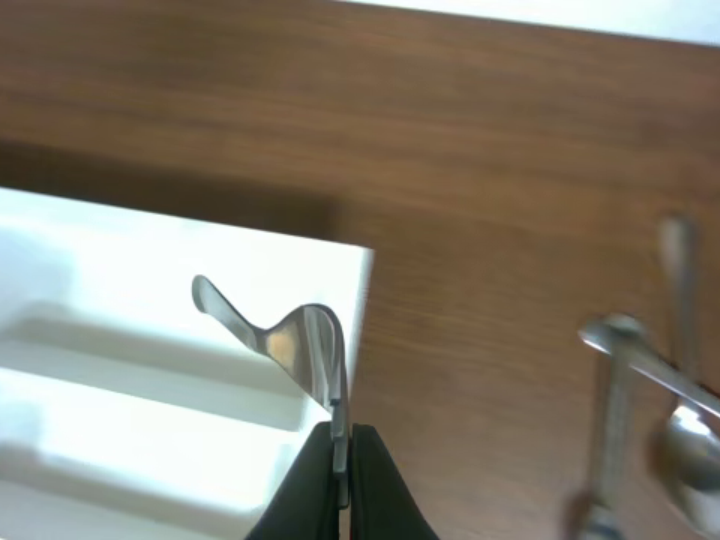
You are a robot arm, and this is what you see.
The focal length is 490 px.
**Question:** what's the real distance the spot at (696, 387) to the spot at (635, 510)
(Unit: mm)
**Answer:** Close to 86 millimeters.

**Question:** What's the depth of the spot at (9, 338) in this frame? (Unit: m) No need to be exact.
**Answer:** The depth is 0.34 meters.

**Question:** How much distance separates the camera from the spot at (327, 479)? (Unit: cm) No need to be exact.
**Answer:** Looks like 7 centimeters.

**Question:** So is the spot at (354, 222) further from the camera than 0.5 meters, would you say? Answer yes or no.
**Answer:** No.

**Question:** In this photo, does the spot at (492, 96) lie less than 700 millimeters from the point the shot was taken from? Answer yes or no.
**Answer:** Yes.

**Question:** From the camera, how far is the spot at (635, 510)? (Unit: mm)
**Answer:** The spot at (635, 510) sits about 307 millimeters away.

